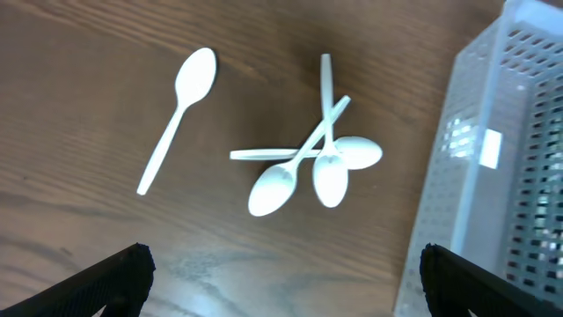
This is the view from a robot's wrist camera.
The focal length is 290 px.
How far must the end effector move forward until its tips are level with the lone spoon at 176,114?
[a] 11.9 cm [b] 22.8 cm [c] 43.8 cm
b
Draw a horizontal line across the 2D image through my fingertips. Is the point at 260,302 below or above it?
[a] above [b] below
b
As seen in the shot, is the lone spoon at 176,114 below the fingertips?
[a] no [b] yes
a
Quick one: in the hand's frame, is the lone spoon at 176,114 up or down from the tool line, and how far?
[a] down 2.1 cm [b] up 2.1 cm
a
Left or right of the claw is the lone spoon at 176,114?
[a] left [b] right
a
